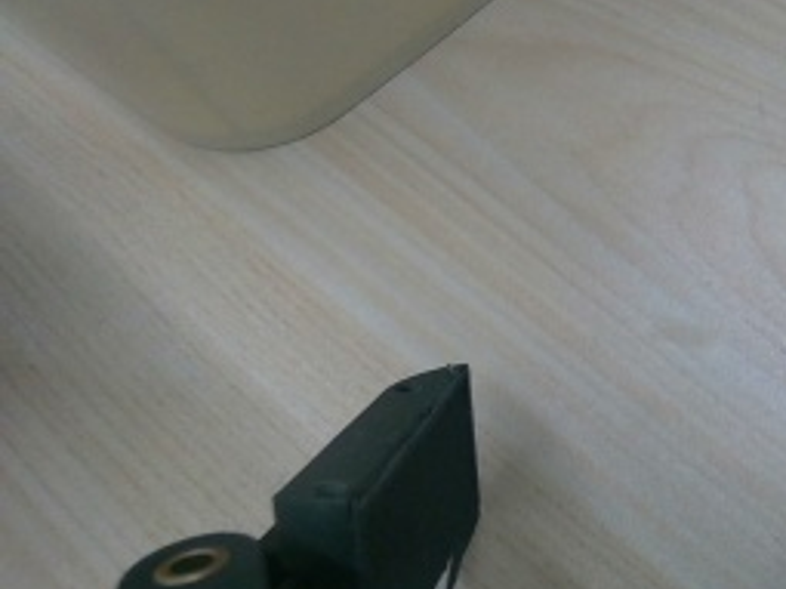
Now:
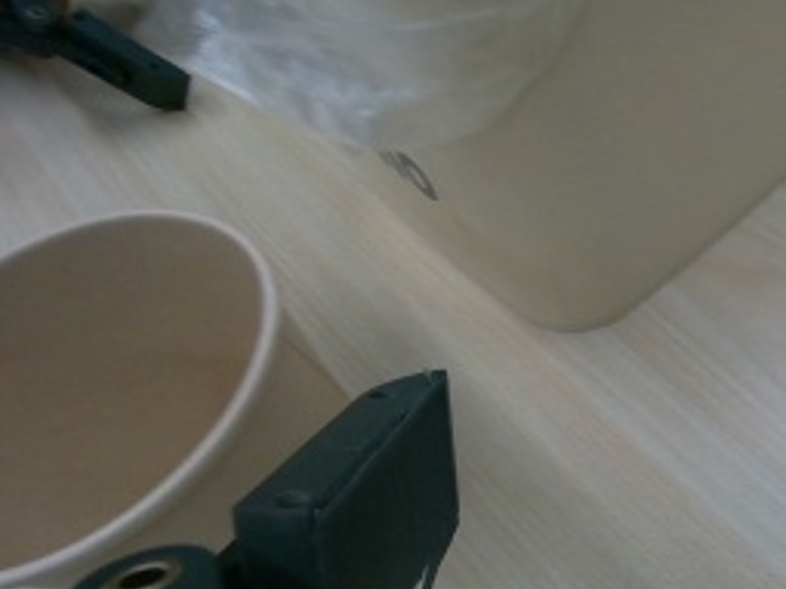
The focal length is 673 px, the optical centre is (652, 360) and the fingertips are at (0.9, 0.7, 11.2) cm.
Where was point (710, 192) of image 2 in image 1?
out of view
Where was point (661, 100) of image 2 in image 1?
out of view
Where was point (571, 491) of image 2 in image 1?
[230, 390]
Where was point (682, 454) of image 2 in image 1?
[411, 318]
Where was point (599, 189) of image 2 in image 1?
out of view
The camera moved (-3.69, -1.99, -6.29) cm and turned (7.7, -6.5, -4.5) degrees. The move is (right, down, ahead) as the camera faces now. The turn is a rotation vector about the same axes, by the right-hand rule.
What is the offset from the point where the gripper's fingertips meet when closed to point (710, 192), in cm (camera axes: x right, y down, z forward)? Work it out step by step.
In image 1: out of view, so can't triangulate
Depth ≈ 20.0 cm
Right of the camera = (x - centre x) · depth / focal length = (710 - 652) · 20.0 / 673 = 1.7 cm
Down from the camera = (y - centre y) · depth / focal length = (192 - 360) · 20.0 / 673 = -5.0 cm
Offset = (right, down, depth) - fingertips = (1.7, -5.0, 20.0) - (0.9, 0.7, 11.2) = (0.8, -5.7, 8.8) cm
Between the fingers? no
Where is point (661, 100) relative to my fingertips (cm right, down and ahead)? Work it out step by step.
In image 1: out of view, so can't triangulate
Depth ≈ 15.8 cm
Right of the camera = (x - centre x) · depth / focal length = (661 - 652) · 15.8 / 673 = 0.2 cm
Down from the camera = (y - centre y) · depth / focal length = (100 - 360) · 15.8 / 673 = -6.1 cm
Offset = (right, down, depth) - fingertips = (0.2, -6.1, 15.8) - (0.9, 0.7, 11.2) = (-0.7, -6.8, 4.6) cm
Between the fingers? no
